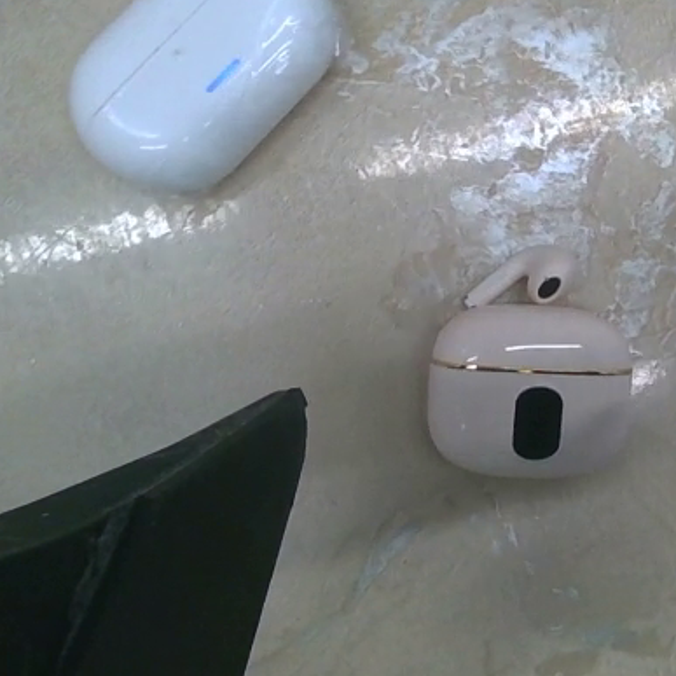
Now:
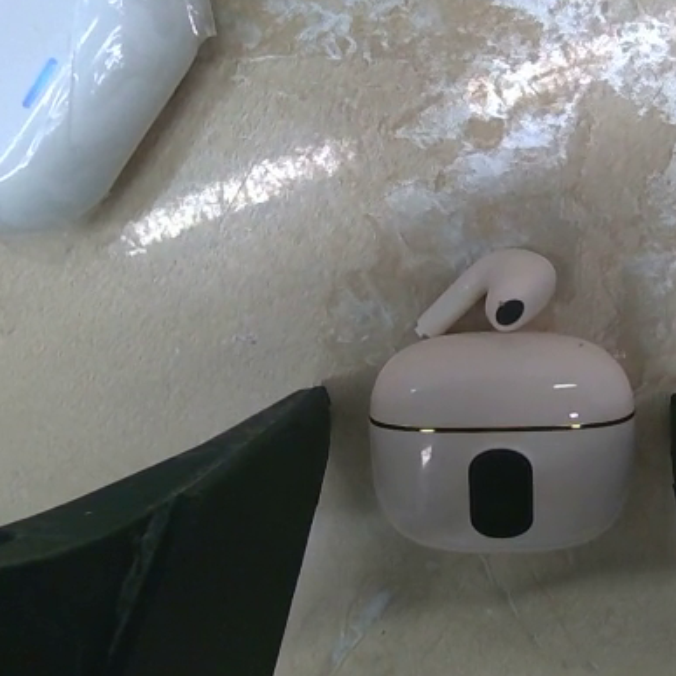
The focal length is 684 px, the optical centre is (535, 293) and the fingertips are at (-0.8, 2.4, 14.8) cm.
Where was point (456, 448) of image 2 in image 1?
[506, 384]
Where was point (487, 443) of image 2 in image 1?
[531, 382]
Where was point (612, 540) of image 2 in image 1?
[600, 478]
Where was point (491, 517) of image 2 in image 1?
[527, 442]
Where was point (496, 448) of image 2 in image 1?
[538, 386]
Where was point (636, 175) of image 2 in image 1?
[635, 201]
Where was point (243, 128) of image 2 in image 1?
[344, 133]
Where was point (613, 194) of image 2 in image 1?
[618, 213]
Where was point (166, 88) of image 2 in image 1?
[300, 93]
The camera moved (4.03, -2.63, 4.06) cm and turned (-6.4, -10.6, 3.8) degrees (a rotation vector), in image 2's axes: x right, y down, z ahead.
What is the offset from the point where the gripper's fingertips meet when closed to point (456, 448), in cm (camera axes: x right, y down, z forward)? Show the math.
In image 1: (506, 384)
Lens distortion: small
Without the rotation = (506, 384) rotated by (6.4, 10.6, -3.8) degrees = (637, 305)
Disparity in x = 637 − 456 = 181 px
Pixels from centre = 637 − 535 = 102 px
Depth = (focal length × move right − pixels from centre × move ahead) / disparity = (684 × 4.03 − 102 × 4.06) / 181 = (2756.52 − 414.12) / 181 = 2342.4 / 181 = 12.9 cm
Right of the camera = (x − centre x) × depth / focal length = (456 − 535) × 12.9 / 684 = -1.5 cm
Down from the camera = (y − centre y) × depth / focal length = (448 − 293) × 12.9 / 684 = 2.9 cm
Offset = (right, down, depth) − fingertips = (-1.5, 2.9, 12.9) − (-0.8, 2.4, 14.8) = (-0.7, 0.5, -1.9) cm
Between the fingers? maybe
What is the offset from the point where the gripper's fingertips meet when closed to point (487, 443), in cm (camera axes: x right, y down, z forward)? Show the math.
In image 1: (531, 382)
Lens distortion: small
Without the rotation = (531, 382) rotated by (6.4, 10.6, -3.8) degrees = (662, 302)
Disparity in x = 662 − 487 = 175 px
Pixels from centre = 662 − 535 = 127 px
Depth = (focal length × move right − pixels from centre × move ahead) / disparity = (684 × 4.03 − 127 × 4.06) / 175 = (2756.52 − 515.62) / 175 = 2240.9 / 175 = 12.8 cm
Right of the camera = (x − centre x) × depth / focal length = (487 − 535) × 12.8 / 684 = -0.9 cm
Down from the camera = (y − centre y) × depth / focal length = (443 − 293) × 12.8 / 684 = 2.8 cm
Offset = (right, down, depth) − fingertips = (-0.9, 2.8, 12.8) − (-0.8, 2.4, 14.8) = (-0.1, 0.4, -2.0) cm
Between the fingers? maybe
